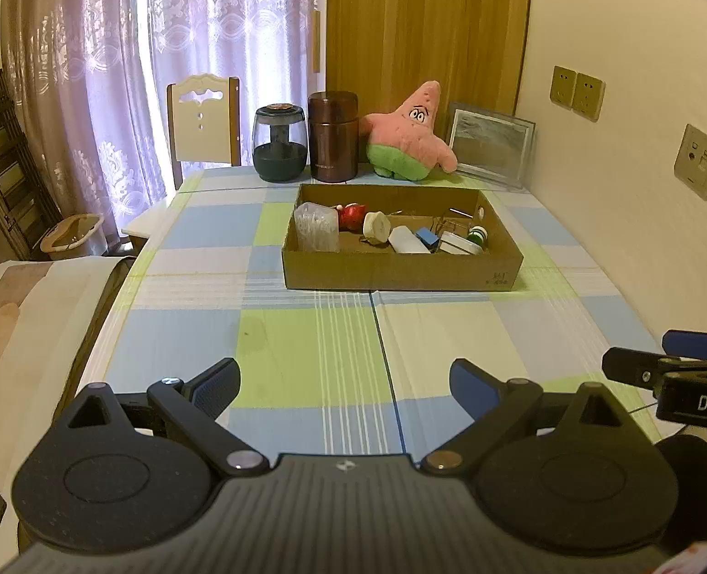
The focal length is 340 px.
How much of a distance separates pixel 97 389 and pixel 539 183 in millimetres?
870

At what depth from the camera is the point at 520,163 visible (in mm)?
713

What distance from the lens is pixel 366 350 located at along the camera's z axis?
398 millimetres

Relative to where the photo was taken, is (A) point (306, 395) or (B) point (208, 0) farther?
(B) point (208, 0)

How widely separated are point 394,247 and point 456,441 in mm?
453

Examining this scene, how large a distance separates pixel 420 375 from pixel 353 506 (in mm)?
337

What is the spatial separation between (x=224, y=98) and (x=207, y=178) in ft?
2.062

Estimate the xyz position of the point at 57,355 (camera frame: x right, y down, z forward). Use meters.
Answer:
(-0.745, 0.181, 0.609)

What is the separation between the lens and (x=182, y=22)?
1041 millimetres

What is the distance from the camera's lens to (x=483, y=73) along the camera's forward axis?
0.679 m

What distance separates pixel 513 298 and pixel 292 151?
0.533 m

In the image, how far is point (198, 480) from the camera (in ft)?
0.167

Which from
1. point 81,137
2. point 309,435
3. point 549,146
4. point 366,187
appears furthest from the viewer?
point 81,137

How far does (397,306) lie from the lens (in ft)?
1.474

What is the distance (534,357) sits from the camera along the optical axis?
15.21 inches

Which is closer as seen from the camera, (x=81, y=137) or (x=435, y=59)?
(x=435, y=59)

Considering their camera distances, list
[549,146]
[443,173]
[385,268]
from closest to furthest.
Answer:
[385,268]
[549,146]
[443,173]

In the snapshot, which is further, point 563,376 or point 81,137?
point 81,137

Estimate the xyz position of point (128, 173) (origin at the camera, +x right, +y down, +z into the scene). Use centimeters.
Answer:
(-119.7, -60.1, 146.2)

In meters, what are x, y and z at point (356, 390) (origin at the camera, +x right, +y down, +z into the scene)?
(0.003, 0.111, 0.355)

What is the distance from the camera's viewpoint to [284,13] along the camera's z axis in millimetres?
1112

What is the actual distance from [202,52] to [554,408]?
1.698m

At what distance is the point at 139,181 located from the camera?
151.4 cm
